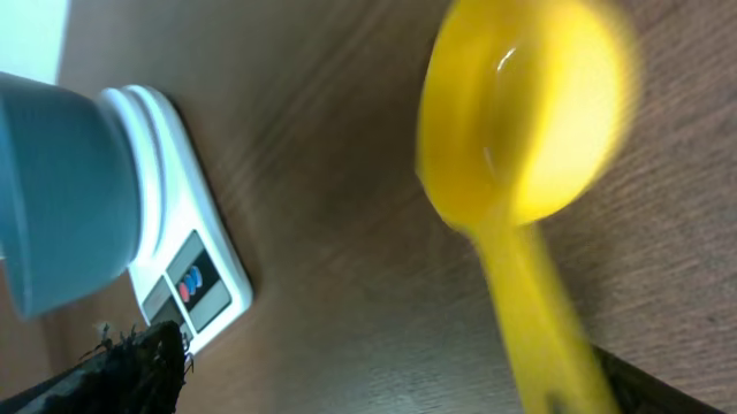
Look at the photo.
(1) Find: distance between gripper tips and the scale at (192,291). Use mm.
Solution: around 212 millimetres
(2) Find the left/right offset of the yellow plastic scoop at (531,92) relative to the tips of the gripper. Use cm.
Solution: 5.4 centimetres to the right
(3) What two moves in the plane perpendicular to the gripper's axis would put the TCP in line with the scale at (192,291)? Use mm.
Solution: 124 millimetres to the left and 95 millimetres down
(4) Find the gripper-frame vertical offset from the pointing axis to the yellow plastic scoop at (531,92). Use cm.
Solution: 5.5 centimetres up
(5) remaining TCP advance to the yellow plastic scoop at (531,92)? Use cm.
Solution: around 5.3 centimetres
